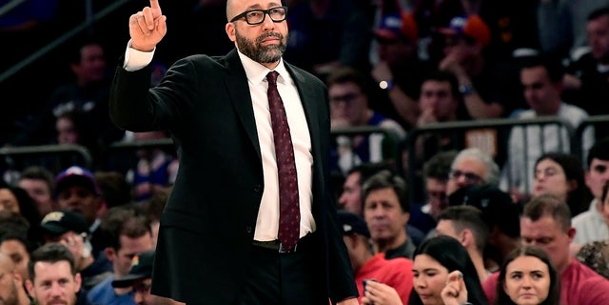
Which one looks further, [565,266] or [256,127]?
[565,266]

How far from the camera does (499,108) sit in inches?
880

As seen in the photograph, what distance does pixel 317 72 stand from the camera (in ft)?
80.5

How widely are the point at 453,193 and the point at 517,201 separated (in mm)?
620

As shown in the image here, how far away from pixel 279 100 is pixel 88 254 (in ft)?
24.7

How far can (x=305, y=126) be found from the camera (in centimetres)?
1180

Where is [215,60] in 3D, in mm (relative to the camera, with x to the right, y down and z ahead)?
(-343, -354, 11789)

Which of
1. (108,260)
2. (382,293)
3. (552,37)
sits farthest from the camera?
(552,37)

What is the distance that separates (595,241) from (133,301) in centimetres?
272

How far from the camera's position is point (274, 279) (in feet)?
37.7

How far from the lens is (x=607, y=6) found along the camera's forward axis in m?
23.0

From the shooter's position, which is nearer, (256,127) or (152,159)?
(256,127)

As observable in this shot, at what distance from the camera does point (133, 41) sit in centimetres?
1078

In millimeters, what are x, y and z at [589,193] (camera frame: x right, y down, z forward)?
(1771, 257, 19016)

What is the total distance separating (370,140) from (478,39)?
175 centimetres

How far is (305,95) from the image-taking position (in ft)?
38.9

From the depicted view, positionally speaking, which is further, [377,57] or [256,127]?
[377,57]

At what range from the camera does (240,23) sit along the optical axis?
38.0 feet

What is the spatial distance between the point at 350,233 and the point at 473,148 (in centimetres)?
312

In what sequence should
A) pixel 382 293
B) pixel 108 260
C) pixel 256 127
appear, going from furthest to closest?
pixel 108 260
pixel 382 293
pixel 256 127

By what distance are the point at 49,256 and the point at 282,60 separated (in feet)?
17.8

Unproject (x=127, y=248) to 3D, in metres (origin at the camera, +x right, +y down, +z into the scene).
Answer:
(-1.09, 0.59, 18.80)

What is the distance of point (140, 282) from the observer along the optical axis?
57.3 ft
